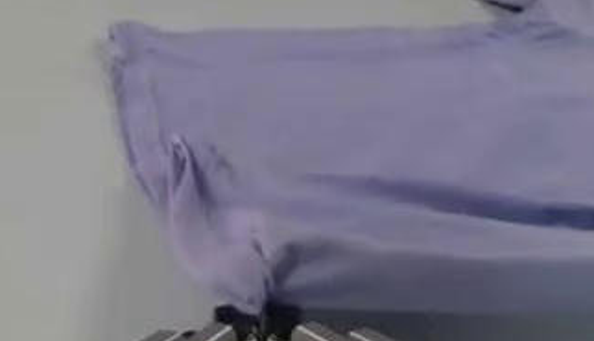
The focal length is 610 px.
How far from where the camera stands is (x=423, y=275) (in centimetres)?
27.2

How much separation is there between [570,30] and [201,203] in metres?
0.39

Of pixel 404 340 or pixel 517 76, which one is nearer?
pixel 404 340

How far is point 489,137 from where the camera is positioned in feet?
1.24

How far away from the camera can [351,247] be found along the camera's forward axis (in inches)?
10.29

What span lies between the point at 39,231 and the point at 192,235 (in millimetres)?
76

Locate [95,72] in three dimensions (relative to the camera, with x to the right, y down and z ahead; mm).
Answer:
(-135, -65, 393)

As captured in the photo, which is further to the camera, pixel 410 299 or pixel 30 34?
pixel 30 34

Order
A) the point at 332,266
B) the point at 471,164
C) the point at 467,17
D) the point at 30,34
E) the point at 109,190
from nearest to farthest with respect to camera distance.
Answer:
the point at 332,266 → the point at 109,190 → the point at 471,164 → the point at 30,34 → the point at 467,17

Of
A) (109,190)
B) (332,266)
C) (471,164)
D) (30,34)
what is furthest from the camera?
(30,34)

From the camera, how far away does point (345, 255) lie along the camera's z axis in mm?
260

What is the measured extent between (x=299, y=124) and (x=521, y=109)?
5.81 inches

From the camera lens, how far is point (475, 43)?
489mm

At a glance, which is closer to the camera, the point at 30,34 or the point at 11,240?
the point at 11,240

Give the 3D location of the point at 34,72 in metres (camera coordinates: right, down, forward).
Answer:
(-0.173, -0.064, 0.382)

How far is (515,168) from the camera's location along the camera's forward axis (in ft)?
1.17

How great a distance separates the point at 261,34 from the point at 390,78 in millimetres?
103

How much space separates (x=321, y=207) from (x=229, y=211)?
46 mm

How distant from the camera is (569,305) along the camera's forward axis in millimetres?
282

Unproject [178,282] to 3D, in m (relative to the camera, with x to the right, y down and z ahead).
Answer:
(-0.054, 0.051, 0.270)

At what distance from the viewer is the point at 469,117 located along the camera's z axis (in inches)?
15.57

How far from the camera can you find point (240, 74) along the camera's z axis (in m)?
0.41

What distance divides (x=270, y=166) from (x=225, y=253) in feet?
0.28
